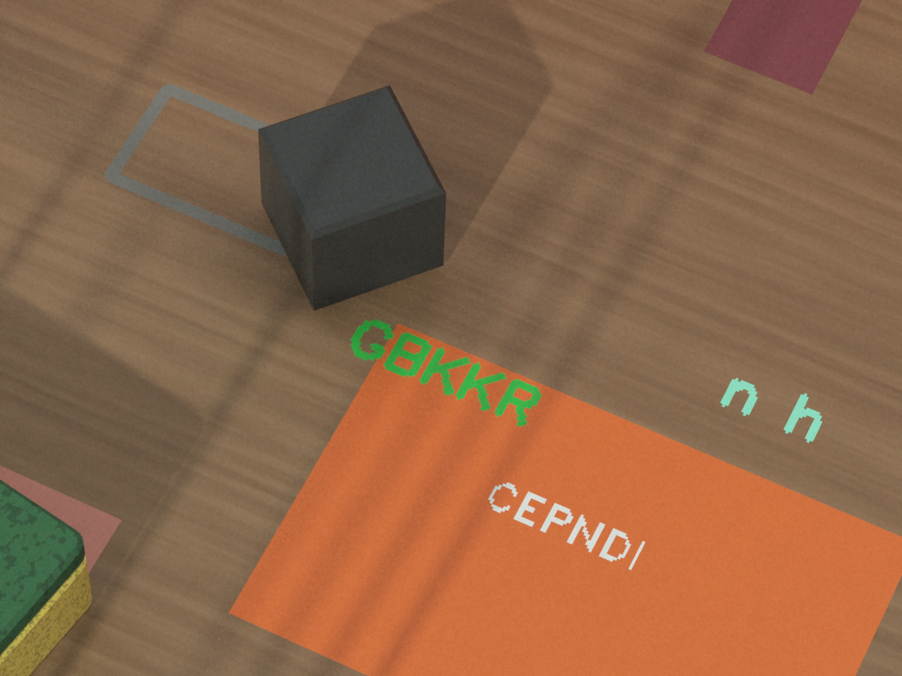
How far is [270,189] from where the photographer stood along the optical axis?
0.628 m

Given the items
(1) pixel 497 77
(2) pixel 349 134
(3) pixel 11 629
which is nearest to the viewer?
(3) pixel 11 629

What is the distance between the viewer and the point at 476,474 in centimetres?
61.1

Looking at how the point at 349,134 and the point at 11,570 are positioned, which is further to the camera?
the point at 349,134

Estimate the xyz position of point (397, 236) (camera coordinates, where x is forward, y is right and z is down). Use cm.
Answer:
(61.8, -1.0, -2.0)

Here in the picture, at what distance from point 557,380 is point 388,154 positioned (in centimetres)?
5.5

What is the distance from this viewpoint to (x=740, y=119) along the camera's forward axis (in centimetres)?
65.6

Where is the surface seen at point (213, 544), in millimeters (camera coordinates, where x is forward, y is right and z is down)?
(601, -45, 39)

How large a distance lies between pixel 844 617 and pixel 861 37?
5.37 inches

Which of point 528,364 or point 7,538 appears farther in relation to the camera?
point 528,364

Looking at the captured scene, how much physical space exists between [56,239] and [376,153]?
0.070 m

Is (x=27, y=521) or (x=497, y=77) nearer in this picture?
(x=27, y=521)

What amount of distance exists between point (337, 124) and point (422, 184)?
0.022 m

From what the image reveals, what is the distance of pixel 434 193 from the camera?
612 millimetres

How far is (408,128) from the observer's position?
61.9 centimetres

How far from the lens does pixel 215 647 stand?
0.590 m

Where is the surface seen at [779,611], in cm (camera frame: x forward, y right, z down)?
(59.7, 6.2, 5.1)

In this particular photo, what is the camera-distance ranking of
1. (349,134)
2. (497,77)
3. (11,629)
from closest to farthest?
1. (11,629)
2. (349,134)
3. (497,77)

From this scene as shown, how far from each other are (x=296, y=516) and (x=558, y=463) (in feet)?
0.169

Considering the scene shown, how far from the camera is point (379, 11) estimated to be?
669 millimetres

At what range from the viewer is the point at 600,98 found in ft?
2.159

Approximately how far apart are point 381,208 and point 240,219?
43 mm

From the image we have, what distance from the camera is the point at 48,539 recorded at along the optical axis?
57.3 cm
